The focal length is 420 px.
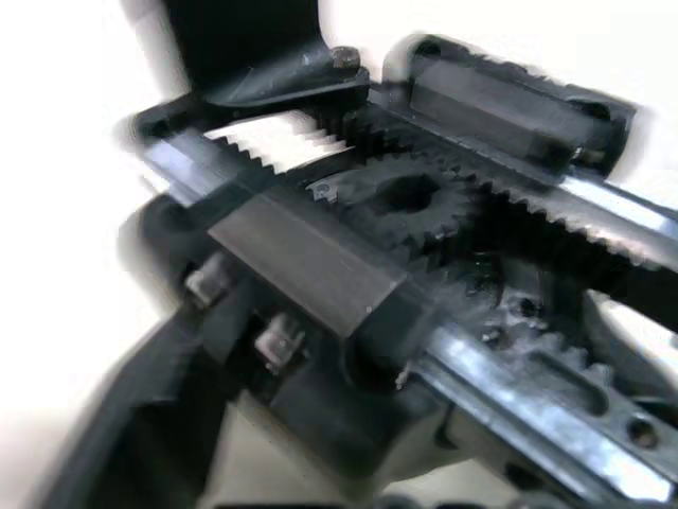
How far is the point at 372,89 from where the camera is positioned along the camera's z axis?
0.275 ft

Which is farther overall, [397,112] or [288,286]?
[397,112]

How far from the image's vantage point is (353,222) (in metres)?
0.064

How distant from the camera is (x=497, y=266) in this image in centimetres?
7.3

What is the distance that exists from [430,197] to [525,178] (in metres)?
0.016

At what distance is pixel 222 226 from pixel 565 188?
0.184 ft

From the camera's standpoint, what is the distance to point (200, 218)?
2.59 inches

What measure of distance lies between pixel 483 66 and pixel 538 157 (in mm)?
19

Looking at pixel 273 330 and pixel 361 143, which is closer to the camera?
pixel 273 330

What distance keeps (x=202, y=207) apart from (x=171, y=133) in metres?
0.018

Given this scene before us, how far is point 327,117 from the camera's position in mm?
83

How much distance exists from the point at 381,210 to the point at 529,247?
26 mm

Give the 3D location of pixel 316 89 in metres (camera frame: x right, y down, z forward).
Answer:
(-0.004, -0.032, 0.080)

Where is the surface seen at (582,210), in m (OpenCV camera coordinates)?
(0.039, -0.007, 0.067)

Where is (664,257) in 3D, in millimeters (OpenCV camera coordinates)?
(49, 0, 61)

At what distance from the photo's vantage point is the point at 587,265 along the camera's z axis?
67 millimetres

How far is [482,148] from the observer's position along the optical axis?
7.4 centimetres

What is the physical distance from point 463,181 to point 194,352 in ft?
0.180

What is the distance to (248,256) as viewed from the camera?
0.058 m

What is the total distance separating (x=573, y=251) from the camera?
67mm
